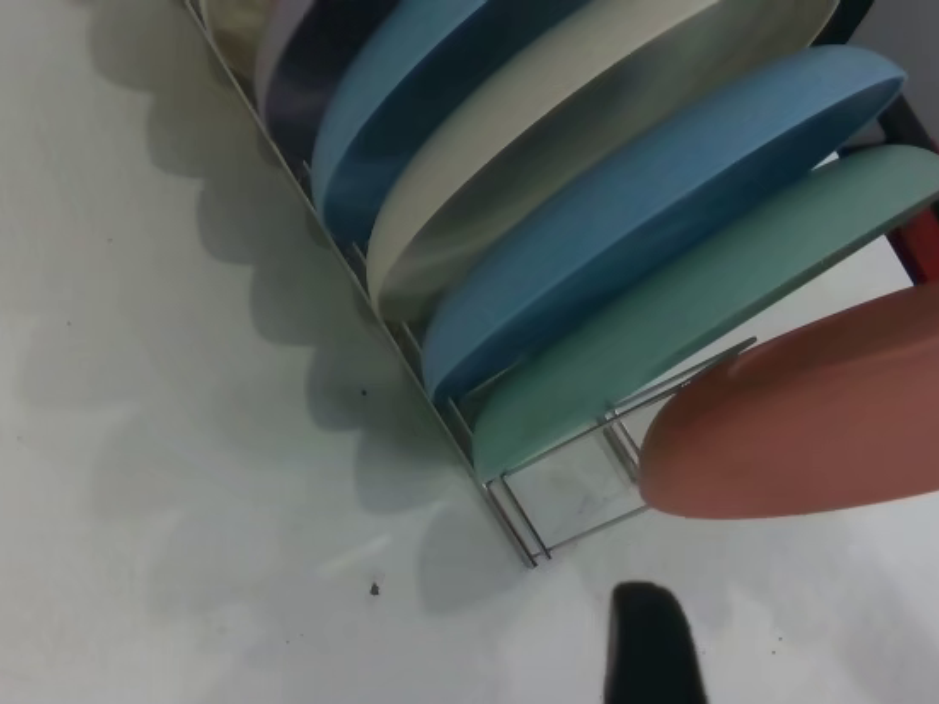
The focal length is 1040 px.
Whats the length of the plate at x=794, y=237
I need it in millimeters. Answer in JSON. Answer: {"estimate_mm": 162}
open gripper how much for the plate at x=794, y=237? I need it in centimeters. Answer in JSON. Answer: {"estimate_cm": 2.5}
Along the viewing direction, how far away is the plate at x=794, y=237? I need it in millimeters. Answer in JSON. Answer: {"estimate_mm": 280}
